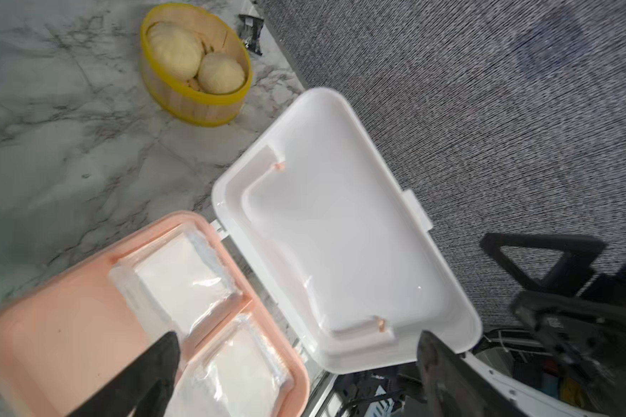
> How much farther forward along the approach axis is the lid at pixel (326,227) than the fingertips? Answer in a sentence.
The remaining forward travel before the fingers are even with the lid at pixel (326,227) is 12.1 cm.
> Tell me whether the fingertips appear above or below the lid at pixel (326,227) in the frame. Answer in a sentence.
In the frame, the fingertips are below the lid at pixel (326,227).
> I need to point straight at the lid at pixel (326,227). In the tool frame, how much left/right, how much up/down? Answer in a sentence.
The alignment correction needed for the lid at pixel (326,227) in gripper coordinates is 3.1 cm to the right and 2.2 cm down.
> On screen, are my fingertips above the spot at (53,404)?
Yes.
